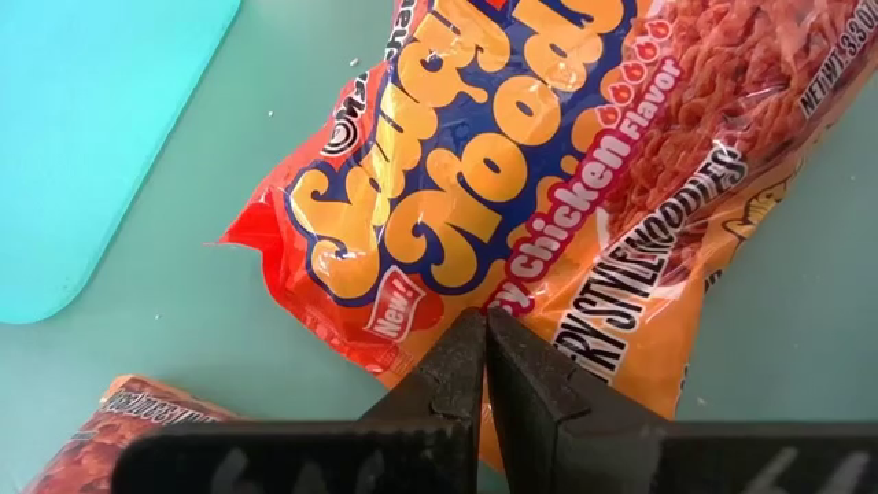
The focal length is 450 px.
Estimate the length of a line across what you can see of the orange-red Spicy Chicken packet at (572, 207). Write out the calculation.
True span ≈ 12.4 cm
Edge pixels: (246, 207), (771, 207)
Span in pixels = 771 − 246 = 525 px
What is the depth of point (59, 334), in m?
0.14
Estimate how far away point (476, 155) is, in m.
0.09
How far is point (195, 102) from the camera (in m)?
0.17
